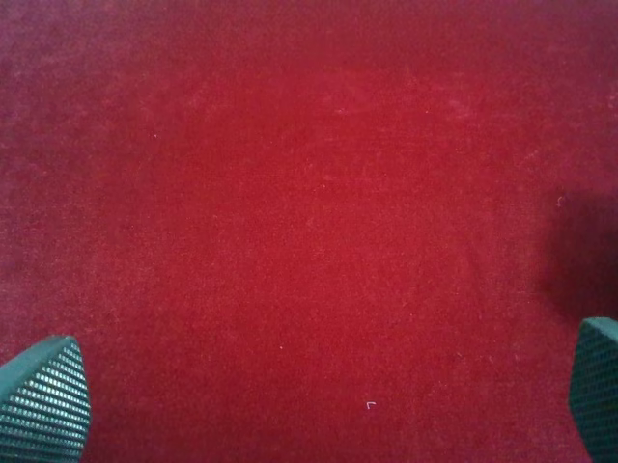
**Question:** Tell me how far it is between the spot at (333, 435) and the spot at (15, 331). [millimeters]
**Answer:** 213 millimeters

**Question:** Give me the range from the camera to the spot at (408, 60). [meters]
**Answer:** 0.528 meters

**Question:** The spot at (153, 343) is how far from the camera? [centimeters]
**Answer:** 37.8 centimeters

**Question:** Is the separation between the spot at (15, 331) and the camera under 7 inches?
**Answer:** no

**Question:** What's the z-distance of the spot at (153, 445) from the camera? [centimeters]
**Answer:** 34.5 centimeters

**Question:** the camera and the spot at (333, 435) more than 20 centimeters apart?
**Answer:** yes

